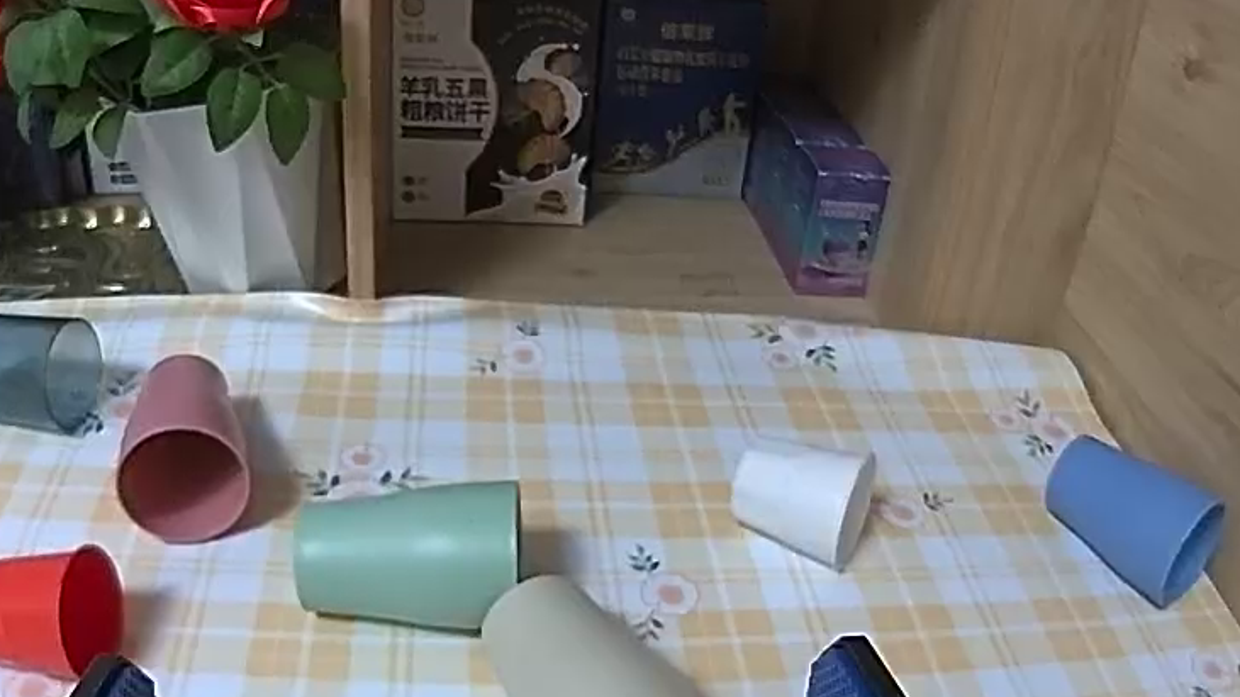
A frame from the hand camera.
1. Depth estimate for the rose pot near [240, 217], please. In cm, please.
approximately 71.0 centimetres
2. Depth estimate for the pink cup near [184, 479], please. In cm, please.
approximately 57.6 centimetres
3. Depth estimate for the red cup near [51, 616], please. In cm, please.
approximately 42.8 centimetres
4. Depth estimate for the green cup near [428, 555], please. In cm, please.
approximately 47.5 centimetres
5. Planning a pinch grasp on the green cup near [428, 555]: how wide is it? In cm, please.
approximately 6.4 centimetres
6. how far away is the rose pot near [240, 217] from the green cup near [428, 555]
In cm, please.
approximately 33.9 centimetres
